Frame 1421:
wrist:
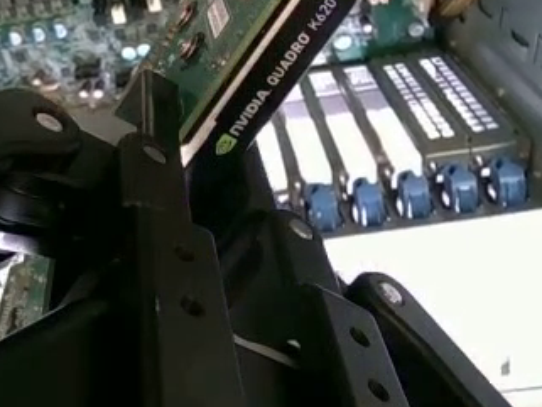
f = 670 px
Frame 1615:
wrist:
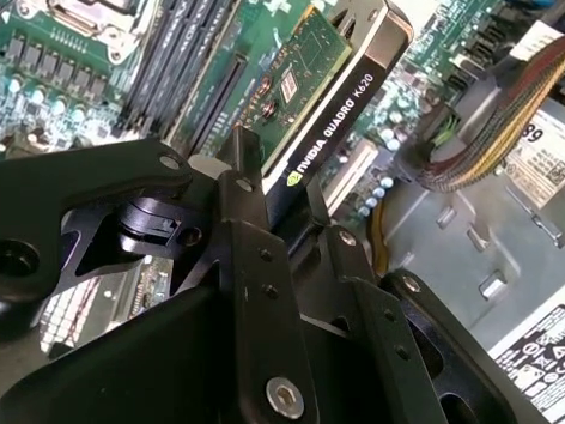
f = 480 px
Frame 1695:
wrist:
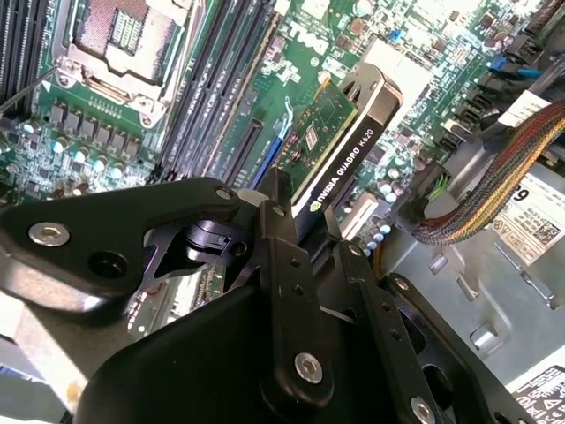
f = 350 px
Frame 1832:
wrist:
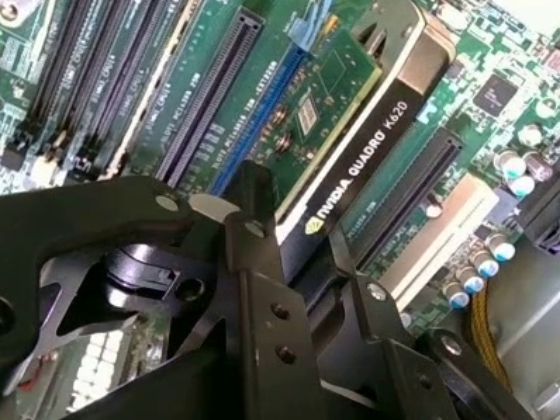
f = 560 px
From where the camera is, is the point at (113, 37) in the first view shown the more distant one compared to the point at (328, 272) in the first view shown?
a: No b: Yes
b
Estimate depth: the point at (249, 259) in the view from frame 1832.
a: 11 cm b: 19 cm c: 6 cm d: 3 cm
a
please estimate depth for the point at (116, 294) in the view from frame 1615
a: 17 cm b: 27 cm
b
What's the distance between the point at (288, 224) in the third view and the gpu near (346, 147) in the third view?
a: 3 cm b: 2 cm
a
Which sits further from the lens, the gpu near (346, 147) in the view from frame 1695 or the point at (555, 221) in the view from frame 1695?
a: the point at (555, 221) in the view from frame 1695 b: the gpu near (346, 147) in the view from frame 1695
a
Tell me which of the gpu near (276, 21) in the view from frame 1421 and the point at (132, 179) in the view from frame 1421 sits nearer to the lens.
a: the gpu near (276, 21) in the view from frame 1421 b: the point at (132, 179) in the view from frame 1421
b
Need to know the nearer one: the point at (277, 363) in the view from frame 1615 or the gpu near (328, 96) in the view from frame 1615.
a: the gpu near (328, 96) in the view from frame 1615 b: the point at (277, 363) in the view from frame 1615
b
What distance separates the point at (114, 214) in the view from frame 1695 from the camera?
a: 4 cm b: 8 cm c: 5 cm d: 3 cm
b
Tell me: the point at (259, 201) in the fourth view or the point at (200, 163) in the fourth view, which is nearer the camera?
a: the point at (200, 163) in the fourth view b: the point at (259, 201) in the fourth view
b
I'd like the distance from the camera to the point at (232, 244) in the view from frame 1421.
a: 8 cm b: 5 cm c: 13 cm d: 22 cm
c
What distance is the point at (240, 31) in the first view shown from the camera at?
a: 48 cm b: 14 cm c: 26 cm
b
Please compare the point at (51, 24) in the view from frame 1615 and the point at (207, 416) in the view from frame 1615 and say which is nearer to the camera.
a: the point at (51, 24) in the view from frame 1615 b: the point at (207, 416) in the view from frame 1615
b
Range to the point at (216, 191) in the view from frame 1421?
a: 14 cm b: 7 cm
a
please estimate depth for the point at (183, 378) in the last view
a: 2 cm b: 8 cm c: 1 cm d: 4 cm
b
